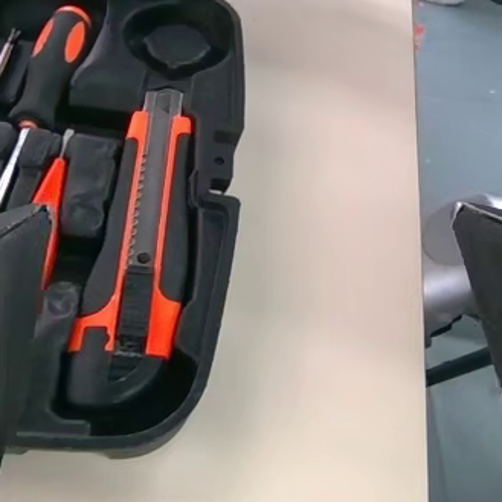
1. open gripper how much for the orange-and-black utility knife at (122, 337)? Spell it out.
four centimetres
